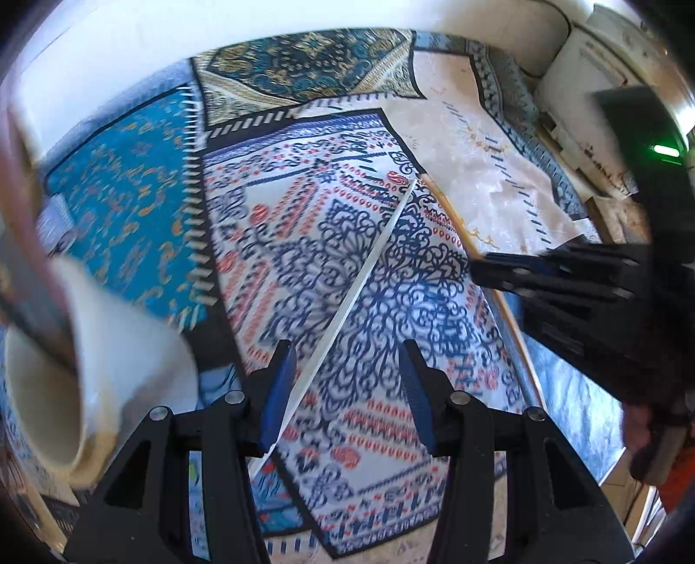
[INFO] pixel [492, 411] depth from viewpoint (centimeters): 7.1
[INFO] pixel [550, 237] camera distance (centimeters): 20.3
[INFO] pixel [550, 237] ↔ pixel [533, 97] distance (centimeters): 27.5
